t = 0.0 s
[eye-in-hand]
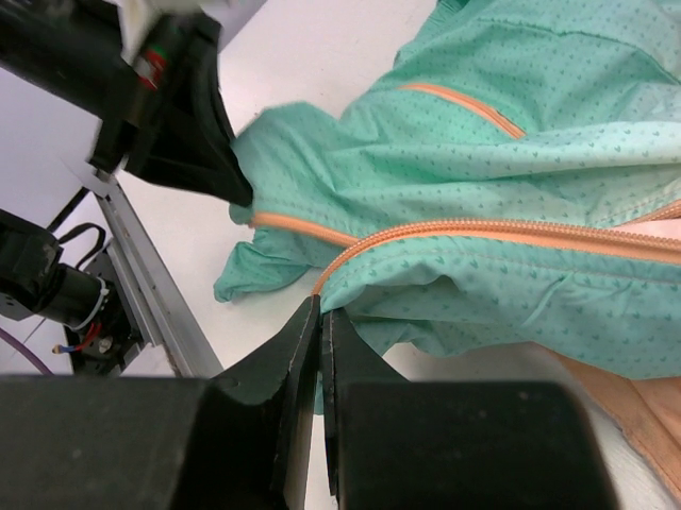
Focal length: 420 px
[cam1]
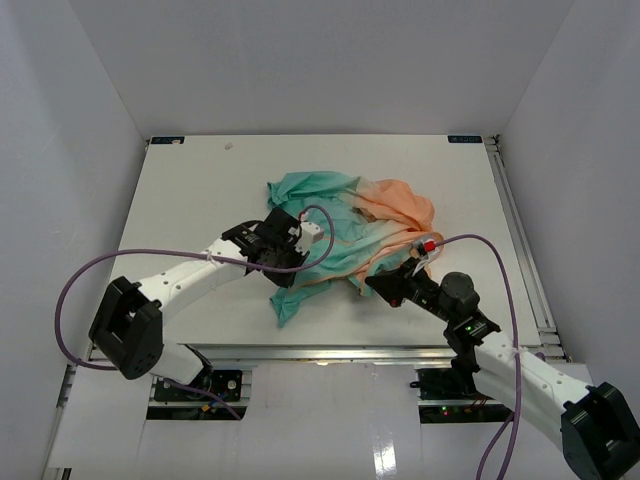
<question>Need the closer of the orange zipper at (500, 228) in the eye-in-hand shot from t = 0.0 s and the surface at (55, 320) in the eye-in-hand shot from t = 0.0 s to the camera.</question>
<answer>The orange zipper at (500, 228) in the eye-in-hand shot from t = 0.0 s.</answer>
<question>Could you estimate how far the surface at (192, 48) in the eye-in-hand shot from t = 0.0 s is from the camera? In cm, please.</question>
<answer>21.0 cm.</answer>
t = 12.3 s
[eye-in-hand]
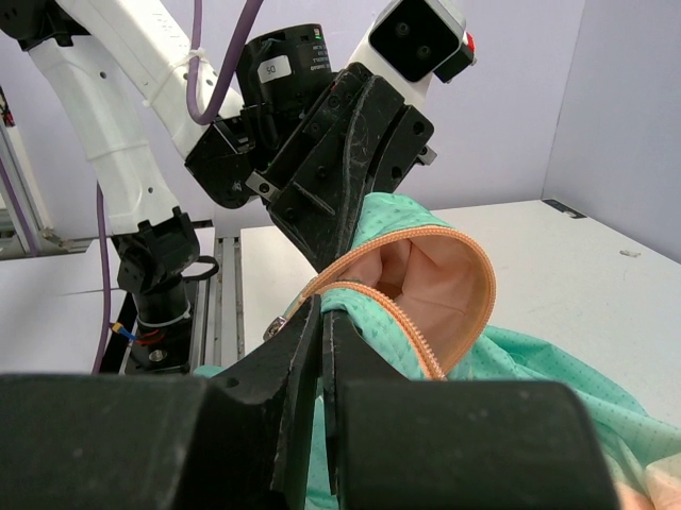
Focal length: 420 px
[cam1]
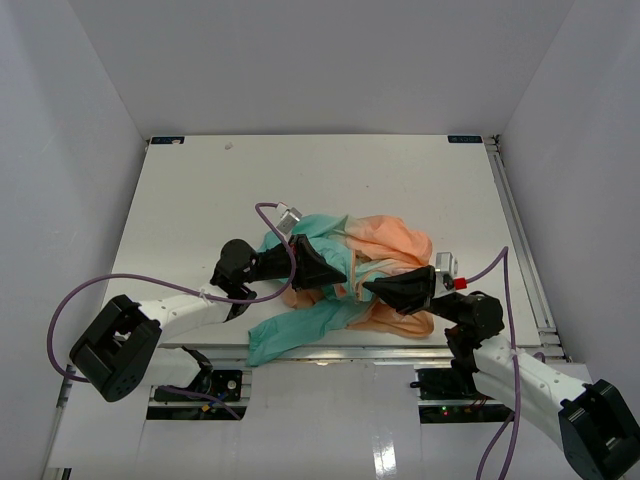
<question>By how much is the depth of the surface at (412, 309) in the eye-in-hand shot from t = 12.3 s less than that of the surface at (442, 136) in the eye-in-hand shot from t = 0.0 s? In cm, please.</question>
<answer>7.0 cm.</answer>
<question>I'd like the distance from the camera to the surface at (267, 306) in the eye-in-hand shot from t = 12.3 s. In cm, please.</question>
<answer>58.4 cm.</answer>
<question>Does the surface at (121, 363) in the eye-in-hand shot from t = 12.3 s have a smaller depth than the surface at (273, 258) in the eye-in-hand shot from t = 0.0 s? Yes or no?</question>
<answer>No.</answer>
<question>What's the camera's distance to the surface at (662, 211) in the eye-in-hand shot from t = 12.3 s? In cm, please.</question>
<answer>70.6 cm.</answer>
